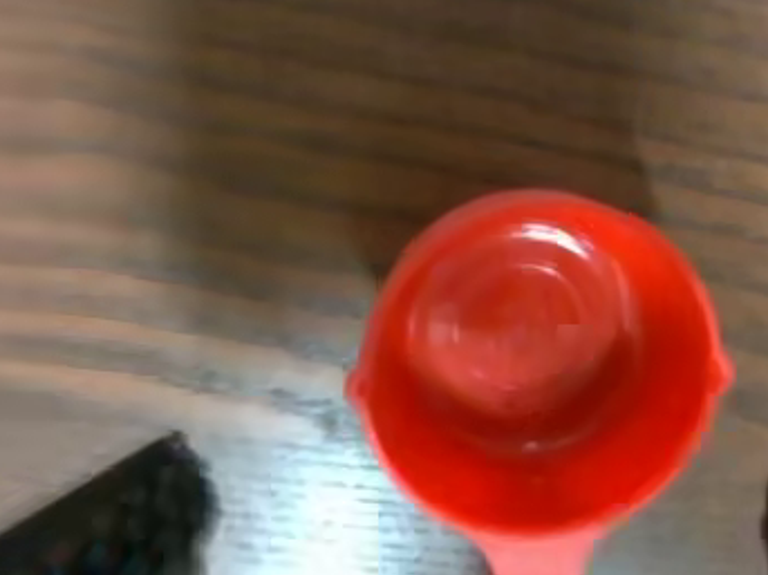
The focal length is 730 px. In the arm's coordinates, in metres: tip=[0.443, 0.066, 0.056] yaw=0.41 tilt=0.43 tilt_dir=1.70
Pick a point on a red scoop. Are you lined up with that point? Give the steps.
Red scoop: at (538, 383)
Where the gripper would land: (454, 381)
Gap right in the picture: about 0.017 m
Gap up in the picture: about -0.001 m
Picture right, in the arm's axes = (cos(yaw), sin(yaw)) = (cos(0.41), sin(0.41)) = (0.917, 0.399)
Picture up, in the arm's axes = (-sin(yaw), cos(yaw)) = (-0.399, 0.917)
Move = gap right * picture right + gap up * picture up = 0.017 * (0.917, 0.399) + (-0.001) * (-0.399, 0.917) = (0.016, 0.006) m
Target = tip + move = (0.443, 0.066) + (0.016, 0.006) = (0.459, 0.072) m
Length of the move = sqrt(0.016^2 + 0.006^2) = 0.017 m
Lined up (within 0.02 m)? 0.017 < 0.02, so yes
